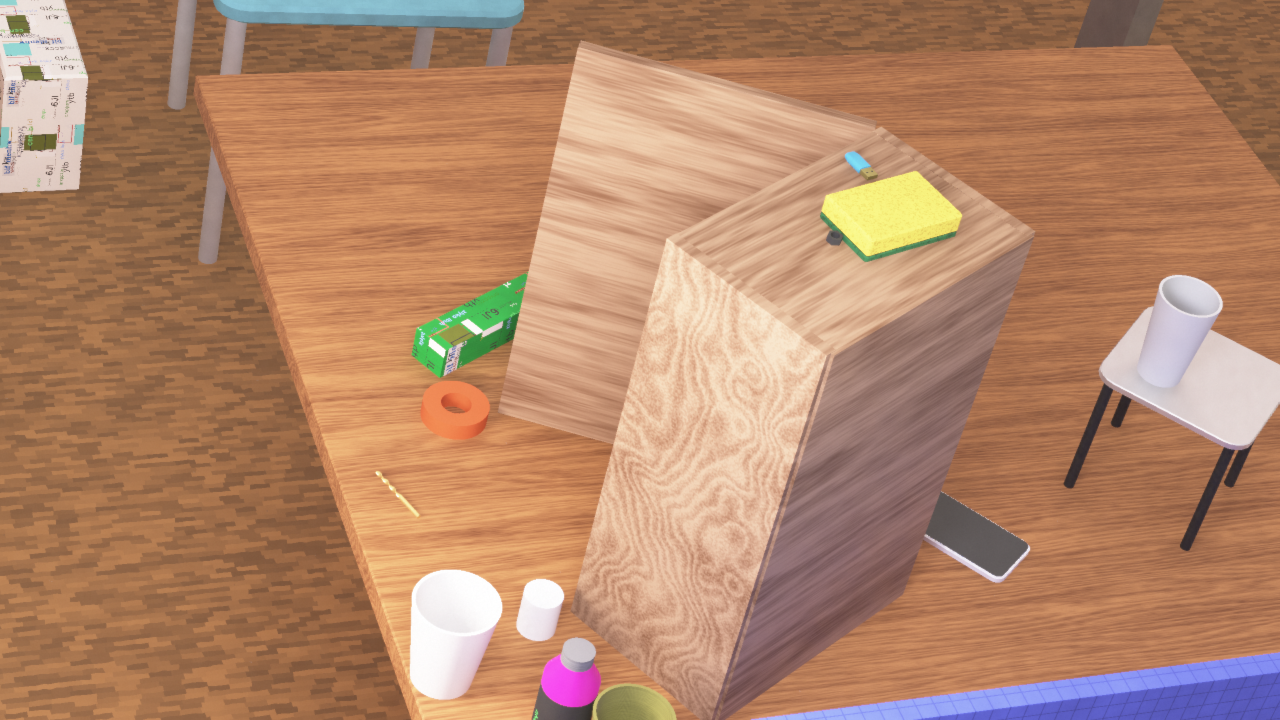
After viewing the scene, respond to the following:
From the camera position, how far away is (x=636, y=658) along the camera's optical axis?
2.641 metres

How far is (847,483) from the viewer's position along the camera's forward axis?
2.503 m

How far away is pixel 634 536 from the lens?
2.573m

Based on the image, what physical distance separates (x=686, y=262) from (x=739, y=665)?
0.411 meters

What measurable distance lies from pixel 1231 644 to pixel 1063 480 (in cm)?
26.3

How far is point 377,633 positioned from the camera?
3.588m

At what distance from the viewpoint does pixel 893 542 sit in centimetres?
268.4

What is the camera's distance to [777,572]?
2.499 metres

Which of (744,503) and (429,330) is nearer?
(744,503)

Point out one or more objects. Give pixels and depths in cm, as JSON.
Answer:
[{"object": "bottle", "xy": [569, 684], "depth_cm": 248.6}, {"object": "plug", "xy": [860, 165], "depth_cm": 251.6}]

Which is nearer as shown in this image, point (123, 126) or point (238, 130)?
point (238, 130)

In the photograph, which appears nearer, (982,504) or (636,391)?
(636,391)

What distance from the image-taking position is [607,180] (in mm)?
2671

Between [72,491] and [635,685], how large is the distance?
1.388 metres

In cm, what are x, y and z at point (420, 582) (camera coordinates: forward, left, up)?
(253.3, 20.1, -20.3)

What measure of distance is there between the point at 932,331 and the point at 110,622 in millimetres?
1459

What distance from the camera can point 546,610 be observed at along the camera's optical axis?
2618 millimetres

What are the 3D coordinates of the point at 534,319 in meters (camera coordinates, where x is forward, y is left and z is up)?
(2.792, 0.106, 0.041)
